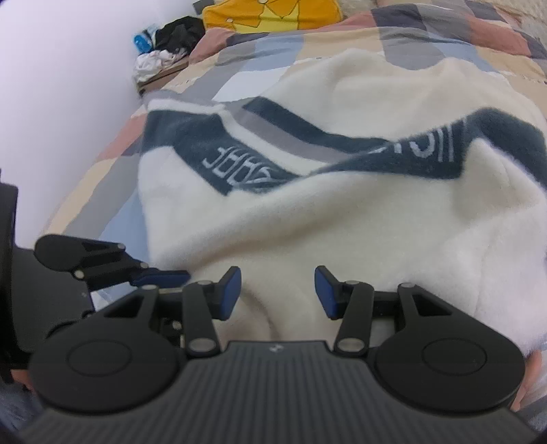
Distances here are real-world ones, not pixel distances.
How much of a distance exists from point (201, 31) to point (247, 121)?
43.92 inches

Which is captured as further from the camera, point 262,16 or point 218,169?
point 262,16

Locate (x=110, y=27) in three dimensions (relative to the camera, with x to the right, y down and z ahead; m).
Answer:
(-0.924, -1.007, 0.857)

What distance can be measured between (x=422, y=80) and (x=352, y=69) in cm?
12.0

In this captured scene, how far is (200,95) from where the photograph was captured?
0.611 meters

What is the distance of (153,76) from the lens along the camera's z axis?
1077 mm

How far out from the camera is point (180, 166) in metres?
0.290

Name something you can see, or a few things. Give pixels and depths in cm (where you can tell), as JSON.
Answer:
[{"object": "white wall", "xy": [61, 102]}, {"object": "yellow cushion", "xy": [269, 13], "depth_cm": 82.6}]

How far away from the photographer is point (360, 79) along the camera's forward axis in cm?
36.1

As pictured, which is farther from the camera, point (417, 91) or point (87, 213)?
point (87, 213)

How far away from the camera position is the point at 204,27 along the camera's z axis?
1.044m

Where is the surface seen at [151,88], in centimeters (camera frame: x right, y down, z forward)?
(-69.5, -66.7, 112.0)

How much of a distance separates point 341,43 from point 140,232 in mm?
738

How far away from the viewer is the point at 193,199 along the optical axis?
255 mm

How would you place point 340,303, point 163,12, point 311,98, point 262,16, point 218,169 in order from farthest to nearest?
point 163,12 > point 262,16 > point 311,98 > point 218,169 > point 340,303

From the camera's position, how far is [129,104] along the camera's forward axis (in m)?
1.137

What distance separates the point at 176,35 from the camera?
1.042 meters

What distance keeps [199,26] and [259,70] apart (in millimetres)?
839
